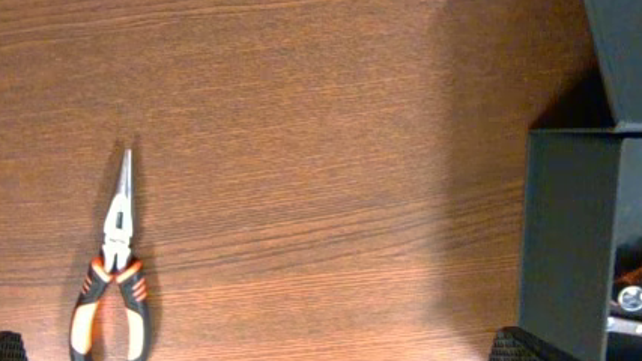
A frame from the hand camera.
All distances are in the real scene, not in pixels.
Operator: How far does the spot at <560, 17> sit from the spot at <89, 300>? A rough figure will do.
Robot: 14 inches.
Operator: Work out how far the spot at <376, 232> is from the spot at <560, 134>. A rough figure will do.
Robot: 5 inches.
Operator: I'm checking: the spot at <89, 300> further than 8 inches from the camera?
Robot: Yep.
Operator: If I'm looking through this camera, how far away is the spot at <99, 8>? A rough figure will do.
Robot: 12 inches.
Operator: What distance is the spot at <560, 134> from the camera at? A rough figure will do.
Robot: 12 inches.
